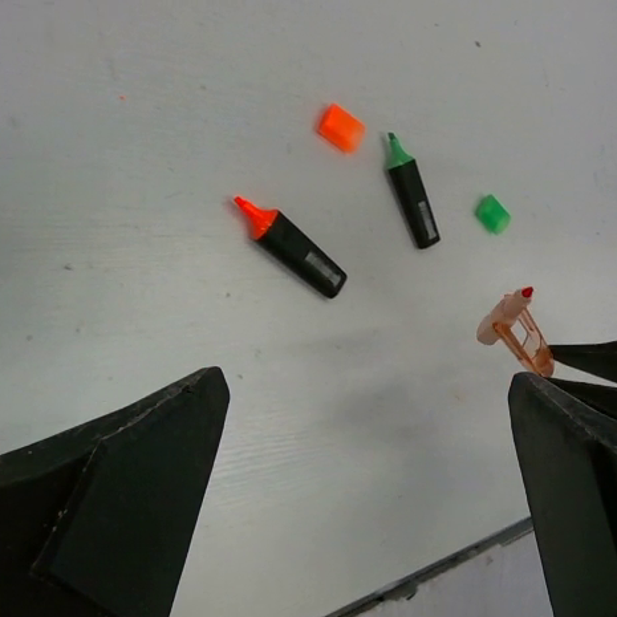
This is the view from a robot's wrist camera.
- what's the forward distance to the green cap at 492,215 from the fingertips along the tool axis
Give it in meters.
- 0.316 m
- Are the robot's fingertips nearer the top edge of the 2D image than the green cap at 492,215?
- no
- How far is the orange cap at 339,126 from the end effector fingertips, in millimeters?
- 298 mm
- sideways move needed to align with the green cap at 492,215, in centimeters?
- 10.7 cm right
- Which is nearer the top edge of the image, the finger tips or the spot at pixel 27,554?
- the finger tips
